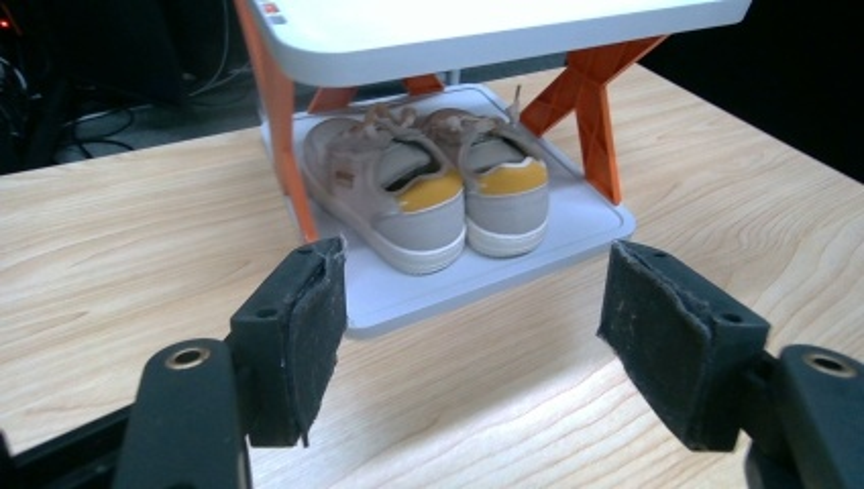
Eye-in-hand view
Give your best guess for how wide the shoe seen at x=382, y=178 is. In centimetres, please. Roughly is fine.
9cm

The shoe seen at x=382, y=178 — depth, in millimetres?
276mm

